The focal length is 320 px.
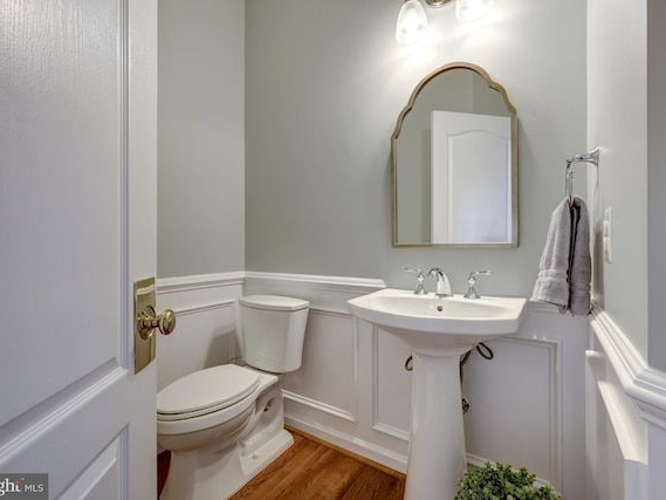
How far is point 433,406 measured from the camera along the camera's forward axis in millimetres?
1159

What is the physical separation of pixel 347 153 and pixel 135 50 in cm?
123

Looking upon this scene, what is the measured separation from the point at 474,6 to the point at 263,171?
4.51ft

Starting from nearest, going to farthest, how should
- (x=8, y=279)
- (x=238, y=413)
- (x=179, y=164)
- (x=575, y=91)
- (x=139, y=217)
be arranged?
(x=8, y=279), (x=139, y=217), (x=575, y=91), (x=238, y=413), (x=179, y=164)

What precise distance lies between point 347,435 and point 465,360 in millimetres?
796

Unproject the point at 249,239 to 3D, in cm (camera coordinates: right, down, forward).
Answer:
(-55, -7, 215)

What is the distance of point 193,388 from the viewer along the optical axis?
144 centimetres

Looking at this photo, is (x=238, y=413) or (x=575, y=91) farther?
(x=238, y=413)

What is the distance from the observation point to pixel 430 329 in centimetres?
98

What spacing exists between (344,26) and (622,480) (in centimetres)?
205

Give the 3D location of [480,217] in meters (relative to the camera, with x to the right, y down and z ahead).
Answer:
(0.63, -0.14, 1.34)

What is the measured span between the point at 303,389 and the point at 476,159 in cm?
153

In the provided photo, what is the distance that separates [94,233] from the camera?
47 centimetres

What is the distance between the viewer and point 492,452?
131 cm

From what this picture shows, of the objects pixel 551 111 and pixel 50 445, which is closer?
pixel 50 445

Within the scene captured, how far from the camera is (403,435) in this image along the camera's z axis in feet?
4.97

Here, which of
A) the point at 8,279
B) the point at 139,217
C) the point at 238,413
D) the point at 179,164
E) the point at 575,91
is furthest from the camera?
the point at 179,164

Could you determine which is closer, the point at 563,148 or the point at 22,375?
the point at 22,375

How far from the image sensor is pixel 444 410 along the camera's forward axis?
115cm

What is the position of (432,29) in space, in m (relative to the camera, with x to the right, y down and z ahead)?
(0.46, -1.00, 1.45)

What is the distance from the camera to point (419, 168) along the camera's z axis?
1.50m

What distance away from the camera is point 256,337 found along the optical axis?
178 centimetres

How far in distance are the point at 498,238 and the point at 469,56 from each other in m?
0.79
